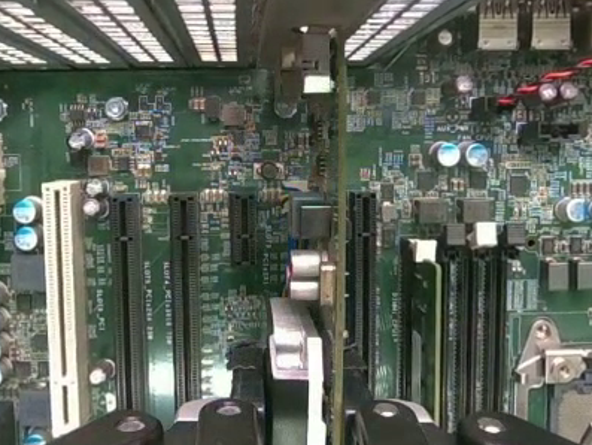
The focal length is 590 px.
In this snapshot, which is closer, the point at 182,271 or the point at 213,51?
the point at 213,51

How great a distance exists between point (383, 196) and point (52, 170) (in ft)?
0.382

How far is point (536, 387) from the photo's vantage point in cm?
22.3

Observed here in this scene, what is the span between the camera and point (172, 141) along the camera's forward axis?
0.660 ft

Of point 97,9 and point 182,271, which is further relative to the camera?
point 182,271

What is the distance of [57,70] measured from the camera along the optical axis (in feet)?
0.639

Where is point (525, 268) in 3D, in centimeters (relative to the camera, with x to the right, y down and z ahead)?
(8.3, 1.6, 21.8)

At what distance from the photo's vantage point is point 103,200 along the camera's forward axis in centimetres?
19.9

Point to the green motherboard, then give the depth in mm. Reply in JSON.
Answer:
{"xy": [215, 136], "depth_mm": 202}

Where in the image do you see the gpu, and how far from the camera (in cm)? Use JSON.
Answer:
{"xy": [297, 344], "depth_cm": 14.0}

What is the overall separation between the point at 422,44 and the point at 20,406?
19.0 cm

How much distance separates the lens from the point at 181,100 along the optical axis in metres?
0.200

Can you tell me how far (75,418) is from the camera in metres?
0.198

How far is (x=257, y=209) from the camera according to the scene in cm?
20.2

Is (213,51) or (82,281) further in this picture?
(82,281)

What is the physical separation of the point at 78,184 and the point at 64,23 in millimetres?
82

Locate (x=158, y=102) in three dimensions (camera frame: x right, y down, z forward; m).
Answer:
(-0.048, -0.042, 0.199)

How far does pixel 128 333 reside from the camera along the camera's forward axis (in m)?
0.207

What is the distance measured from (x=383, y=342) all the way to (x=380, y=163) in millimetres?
64
